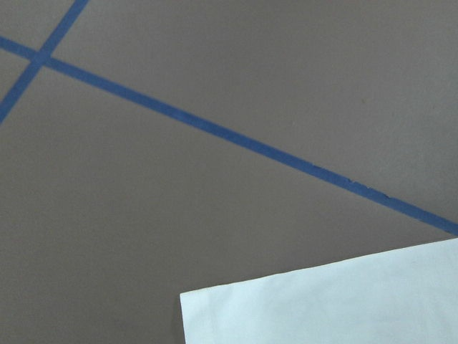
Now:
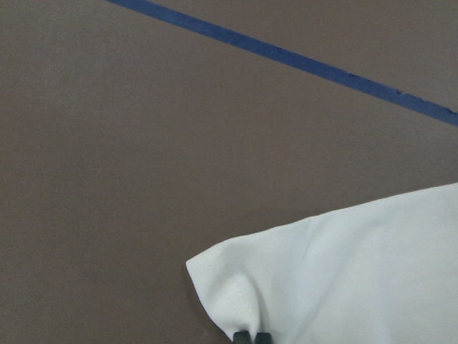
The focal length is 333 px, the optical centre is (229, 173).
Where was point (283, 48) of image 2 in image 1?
[265, 143]
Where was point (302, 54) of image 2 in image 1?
[279, 148]
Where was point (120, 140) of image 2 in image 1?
[139, 217]
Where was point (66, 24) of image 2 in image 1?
[95, 119]
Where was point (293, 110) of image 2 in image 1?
[271, 194]
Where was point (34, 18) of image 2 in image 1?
[69, 112]
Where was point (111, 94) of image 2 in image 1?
[132, 180]
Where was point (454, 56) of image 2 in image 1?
[392, 151]
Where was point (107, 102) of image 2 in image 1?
[129, 186]
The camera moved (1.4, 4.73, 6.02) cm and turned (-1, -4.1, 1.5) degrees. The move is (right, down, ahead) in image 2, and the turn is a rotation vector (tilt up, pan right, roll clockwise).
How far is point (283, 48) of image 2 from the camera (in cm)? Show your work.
Match in image 1: (265, 143)
Lens distortion: small
Without the rotation = (265, 143) rotated by (1, 4.1, -1.5) degrees = (289, 136)
Parallax in y = 136 − 48 = 88 px
Pixels from centre = 136 − 173 = -37 px
Depth = (focal length × move down − pixels from centre × move ahead) ÷ parallax = (333 × 4.73 − (-37) × 6.02) ÷ 88 = (1575.09 − (-222.74)) ÷ 88 = 1797.83 ÷ 88 = 20.4 cm
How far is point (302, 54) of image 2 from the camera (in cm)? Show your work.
Match in image 1: (279, 148)
Lens distortion: small
Without the rotation = (279, 148) rotated by (1, 4.1, -1.5) degrees = (303, 140)
Parallax in y = 140 − 54 = 86 px
Pixels from centre = 140 − 173 = -33 px
Depth = (focal length × move down − pixels from centre × move ahead) ÷ parallax = (333 × 4.73 − (-33) × 6.02) ÷ 86 = (1575.09 − (-198.66)) ÷ 86 = 1773.75 ÷ 86 = 20.6 cm
